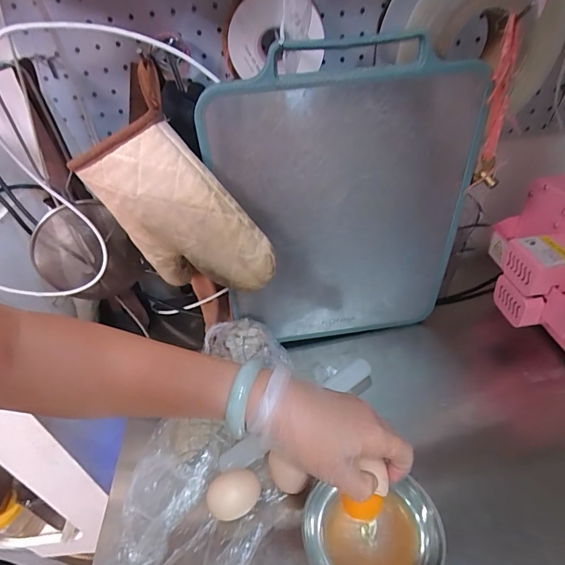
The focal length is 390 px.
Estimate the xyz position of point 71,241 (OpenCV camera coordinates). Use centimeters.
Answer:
(-28.9, -5.6, 52.9)

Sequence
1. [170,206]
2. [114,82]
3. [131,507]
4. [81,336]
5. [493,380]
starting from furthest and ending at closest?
[493,380], [114,82], [131,507], [170,206], [81,336]

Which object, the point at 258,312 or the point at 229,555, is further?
the point at 258,312

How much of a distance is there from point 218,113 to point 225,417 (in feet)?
0.877

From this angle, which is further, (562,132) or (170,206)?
(562,132)

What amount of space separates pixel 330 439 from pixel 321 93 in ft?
0.962

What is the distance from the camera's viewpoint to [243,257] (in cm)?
38.6

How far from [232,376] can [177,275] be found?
0.200 metres

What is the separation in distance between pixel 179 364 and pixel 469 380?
0.525 metres

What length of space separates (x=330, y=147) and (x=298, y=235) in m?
0.105

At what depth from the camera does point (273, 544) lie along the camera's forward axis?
1.235 ft

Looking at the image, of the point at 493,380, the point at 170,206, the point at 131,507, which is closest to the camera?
the point at 170,206

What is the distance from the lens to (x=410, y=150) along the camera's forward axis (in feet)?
1.292

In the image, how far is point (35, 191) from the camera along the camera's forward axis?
0.583m

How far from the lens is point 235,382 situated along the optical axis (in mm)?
292

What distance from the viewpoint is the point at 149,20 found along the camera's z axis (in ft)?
1.504

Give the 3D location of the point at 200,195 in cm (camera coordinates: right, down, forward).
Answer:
(-7.6, -8.1, 36.1)

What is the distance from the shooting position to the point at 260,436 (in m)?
0.284

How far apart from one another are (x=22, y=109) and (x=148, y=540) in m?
0.477

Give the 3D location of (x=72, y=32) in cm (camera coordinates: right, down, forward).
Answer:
(-25.2, -30.0, 46.4)

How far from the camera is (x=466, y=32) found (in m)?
0.462

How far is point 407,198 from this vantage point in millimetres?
420
